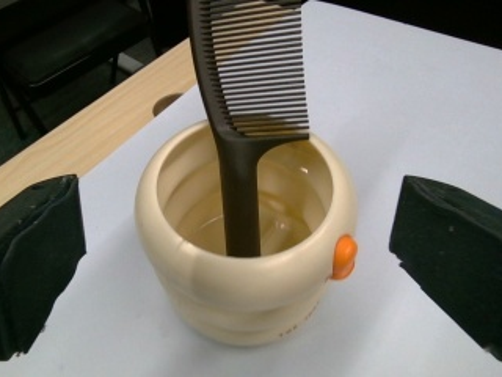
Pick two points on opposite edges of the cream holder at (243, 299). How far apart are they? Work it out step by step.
Physical size ≈ 9.2 cm
Edge pixels: (137, 223), (355, 249)
Size in pixels = √((355 − 137)² + (249 − 223)²) = 220 px
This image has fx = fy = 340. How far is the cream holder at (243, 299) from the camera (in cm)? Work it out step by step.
Distance = focal length × physical size / size in pixels = 340 × 9.2 / 220 = 14.2 cm
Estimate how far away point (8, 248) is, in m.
0.066
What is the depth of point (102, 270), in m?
0.236
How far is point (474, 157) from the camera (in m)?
0.274
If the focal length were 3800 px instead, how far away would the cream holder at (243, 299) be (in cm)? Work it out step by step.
Distance = focal length × physical size / size in pixels = 3800 × 9.2 / 220 = 158.9 cm
